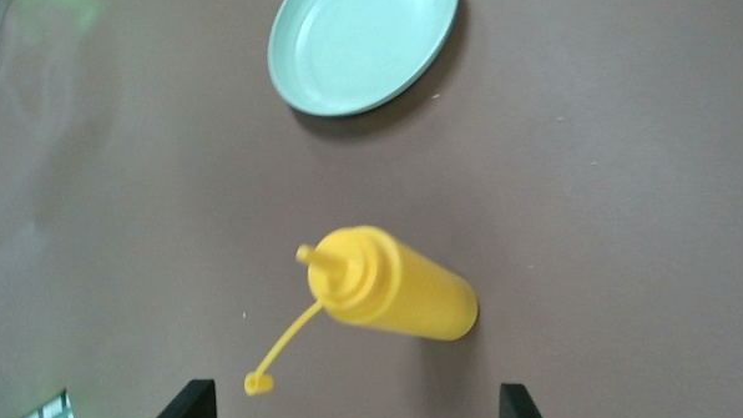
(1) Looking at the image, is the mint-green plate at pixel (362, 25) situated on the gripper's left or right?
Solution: Confirmed: left.
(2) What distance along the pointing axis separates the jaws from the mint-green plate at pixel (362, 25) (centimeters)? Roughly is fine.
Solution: About 32 centimeters.
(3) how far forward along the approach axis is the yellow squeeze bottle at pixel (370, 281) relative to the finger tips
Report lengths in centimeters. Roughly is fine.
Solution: About 6 centimeters, forward only.
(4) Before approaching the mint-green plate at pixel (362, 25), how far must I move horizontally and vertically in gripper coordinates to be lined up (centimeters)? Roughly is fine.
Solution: It's 2 centimeters to the left and 21 centimeters up.
